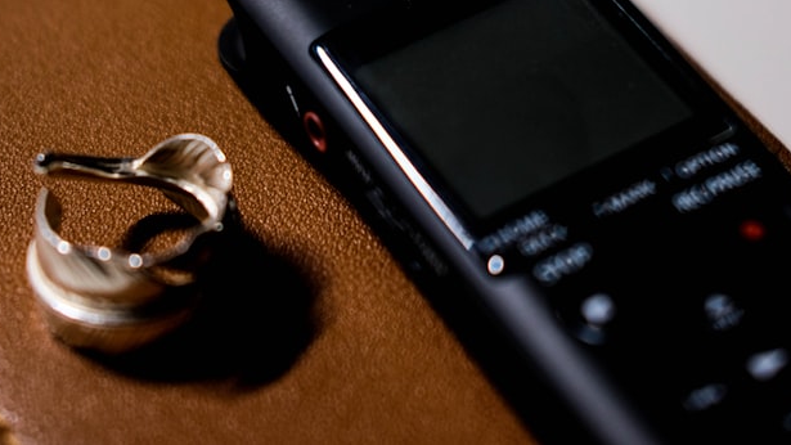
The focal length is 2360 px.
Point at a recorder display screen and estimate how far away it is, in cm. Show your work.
Location: (520, 95)
Edge pixels: (376, 108), (672, 88)
Apparent size = √((672 − 376)² + (108 − 88)²) = 297 px
Real size ≈ 3.3 cm
Depth = focal length × real size ÷ apparent size = 2360 × 3.3 ÷ 297 = 26.2 cm
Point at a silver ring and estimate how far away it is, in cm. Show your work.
Location: (124, 275)
Edge pixels: (59, 337), (211, 142)
Apparent size = √((211 − 59)² + (337 − 142)²) = 247 px
Real size ≈ 2.7 cm
Depth = focal length × real size ÷ apparent size = 2360 × 2.7 ÷ 247 = 25.8 cm
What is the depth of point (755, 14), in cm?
31.5
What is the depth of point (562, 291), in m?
0.25
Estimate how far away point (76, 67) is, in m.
0.29
